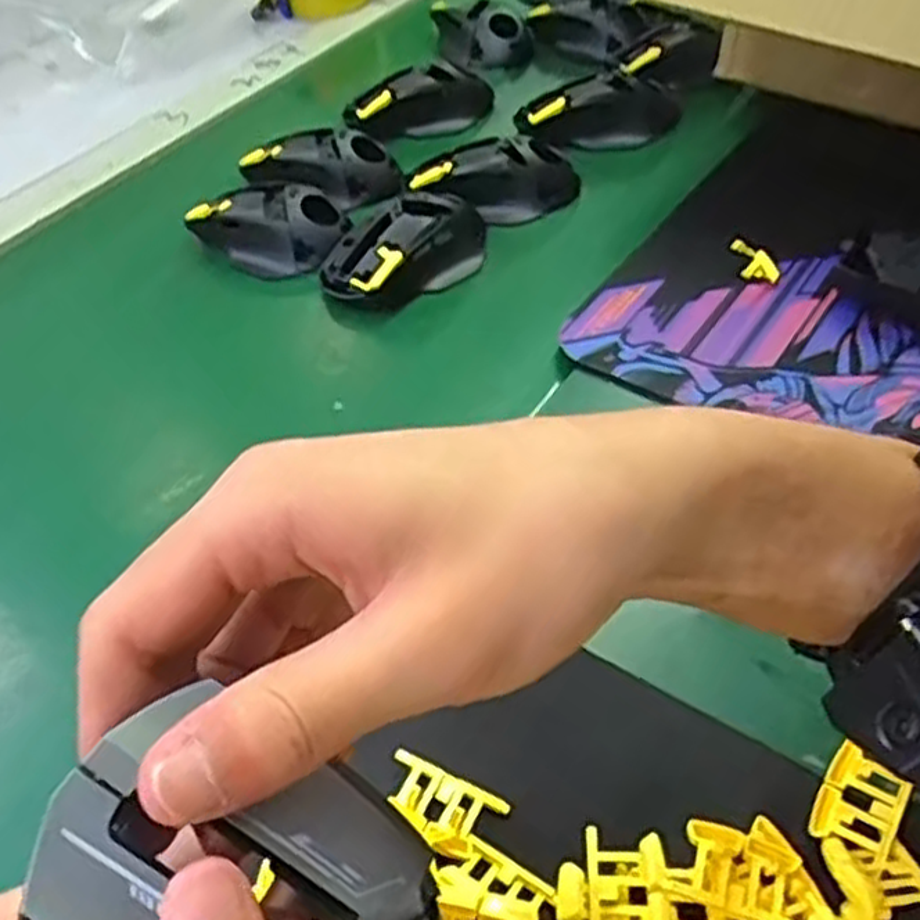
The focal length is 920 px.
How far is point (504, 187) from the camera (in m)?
0.589
